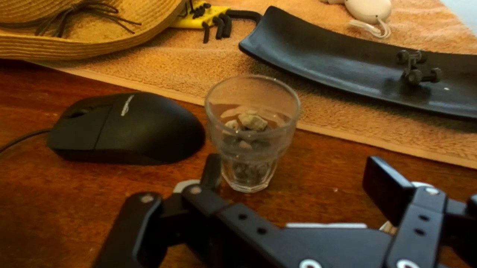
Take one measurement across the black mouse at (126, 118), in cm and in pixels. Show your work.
Actual size ≈ 5.1 cm
Edges: (124, 164), (128, 93)
Size in pixels = √((128 - 124)² + (164 - 93)²) = 71 px
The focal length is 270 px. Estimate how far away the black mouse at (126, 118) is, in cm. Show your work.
Distance from the camera = focal length × actual size / size in pixels = 270 × 5.1 / 71 = 19.4 cm
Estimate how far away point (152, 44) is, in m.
0.302
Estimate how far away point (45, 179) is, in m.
0.182
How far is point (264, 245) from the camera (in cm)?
7.8
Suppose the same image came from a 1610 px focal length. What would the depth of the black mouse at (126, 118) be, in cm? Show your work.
Distance from the camera = focal length × actual size / size in pixels = 1610 × 5.1 / 71 = 115.6 cm
